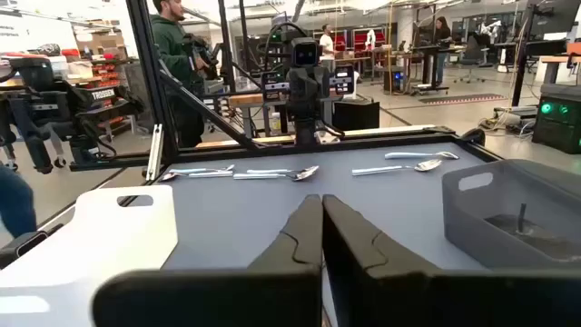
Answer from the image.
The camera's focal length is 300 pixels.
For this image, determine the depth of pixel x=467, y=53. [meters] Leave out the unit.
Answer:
4.60
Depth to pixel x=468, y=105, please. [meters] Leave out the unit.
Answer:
4.21
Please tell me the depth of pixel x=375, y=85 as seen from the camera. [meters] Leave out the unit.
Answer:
5.02
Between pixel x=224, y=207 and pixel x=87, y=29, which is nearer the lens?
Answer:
pixel x=224, y=207
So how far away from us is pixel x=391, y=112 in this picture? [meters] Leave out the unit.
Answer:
4.18
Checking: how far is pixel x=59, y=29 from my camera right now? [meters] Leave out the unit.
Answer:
3.80
